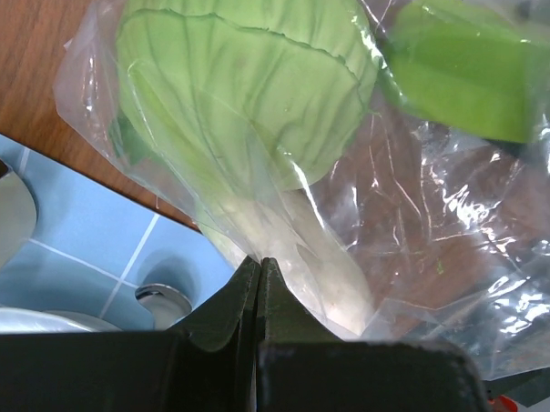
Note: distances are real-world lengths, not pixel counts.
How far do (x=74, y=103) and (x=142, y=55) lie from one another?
0.233 feet

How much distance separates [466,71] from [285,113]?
0.090m

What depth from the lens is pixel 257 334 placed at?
0.079 m

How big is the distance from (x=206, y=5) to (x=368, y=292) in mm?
208

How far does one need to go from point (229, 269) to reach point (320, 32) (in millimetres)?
170

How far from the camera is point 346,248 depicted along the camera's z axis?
23.2cm

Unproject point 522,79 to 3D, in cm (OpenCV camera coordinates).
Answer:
(12.1, -6.2, 17.0)

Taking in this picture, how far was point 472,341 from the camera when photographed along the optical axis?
0.943ft

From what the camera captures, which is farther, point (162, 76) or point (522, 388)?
point (522, 388)

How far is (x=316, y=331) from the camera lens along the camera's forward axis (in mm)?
79

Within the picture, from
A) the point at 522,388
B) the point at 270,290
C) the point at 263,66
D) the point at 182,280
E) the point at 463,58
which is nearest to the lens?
the point at 270,290

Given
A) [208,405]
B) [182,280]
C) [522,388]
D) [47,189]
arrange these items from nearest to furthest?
[208,405], [47,189], [182,280], [522,388]

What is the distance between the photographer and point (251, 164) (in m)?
0.160

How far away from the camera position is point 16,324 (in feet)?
0.749

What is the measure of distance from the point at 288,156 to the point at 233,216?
4.0 centimetres

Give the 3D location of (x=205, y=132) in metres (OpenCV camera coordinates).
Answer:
(-0.031, -0.032, 0.156)

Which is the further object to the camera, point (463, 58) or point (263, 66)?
point (463, 58)

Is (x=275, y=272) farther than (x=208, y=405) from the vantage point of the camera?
Yes

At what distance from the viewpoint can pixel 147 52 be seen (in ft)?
0.475

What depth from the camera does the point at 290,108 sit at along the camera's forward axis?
0.146 metres

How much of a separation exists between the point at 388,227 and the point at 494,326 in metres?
0.136

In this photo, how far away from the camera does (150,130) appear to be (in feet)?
0.528

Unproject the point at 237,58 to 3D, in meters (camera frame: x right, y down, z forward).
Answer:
(-0.015, -0.058, 0.140)
